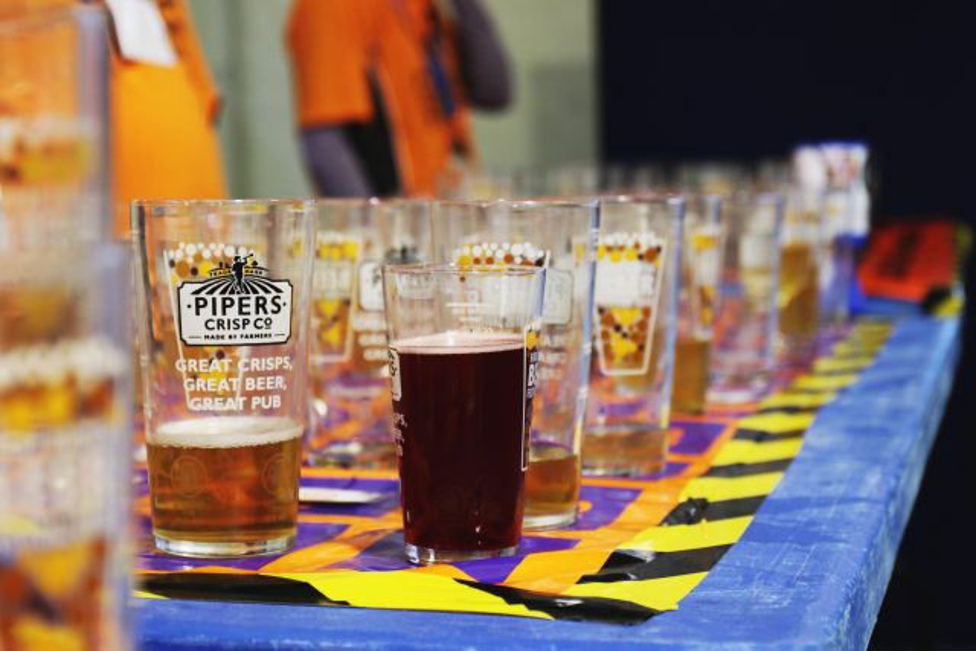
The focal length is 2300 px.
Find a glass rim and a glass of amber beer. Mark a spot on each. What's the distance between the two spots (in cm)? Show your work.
Glass rim: at (221, 202), depth: about 99.8 cm
Glass of amber beer: at (224, 371), depth: about 100.3 cm
Gap in the image plane: about 7.4 cm
Depth gap = 100.3 - 99.8 = 0.5 cm
Straight-line distance = sqrt(gap in the image plane^2 + depth gap^2) = sqrt(7.4^2 + 0.5^2) = 7.4 cm
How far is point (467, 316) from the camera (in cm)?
99.6
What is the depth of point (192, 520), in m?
1.006
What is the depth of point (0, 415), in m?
0.682
